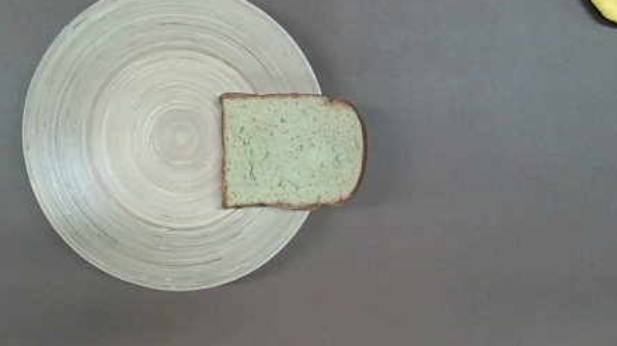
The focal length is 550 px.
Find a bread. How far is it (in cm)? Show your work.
Location: (292, 146)
Endpoints: (223, 151), (365, 151)
Span in pixels = 365 − 223 = 142 px
Physical span ≈ 14.1 cm
Distance = focal length × physical span ÷ span in pixels = 550 × 14.1 ÷ 142 = 54.6 cm
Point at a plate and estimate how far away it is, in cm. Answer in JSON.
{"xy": [121, 111], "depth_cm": 56.0}
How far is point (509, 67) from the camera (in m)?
0.557
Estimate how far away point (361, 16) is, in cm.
55.4
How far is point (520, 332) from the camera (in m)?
0.591
